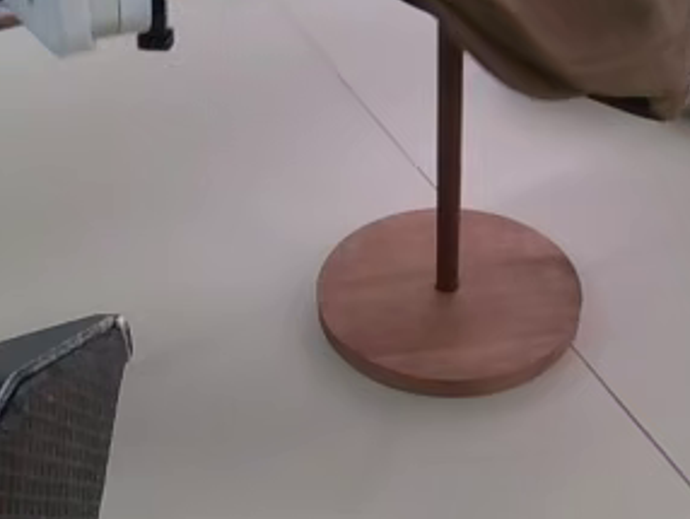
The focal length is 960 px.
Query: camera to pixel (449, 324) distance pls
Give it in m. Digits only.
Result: 0.486
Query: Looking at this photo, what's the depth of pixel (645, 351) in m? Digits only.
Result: 0.472
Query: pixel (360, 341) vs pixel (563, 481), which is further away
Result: pixel (360, 341)
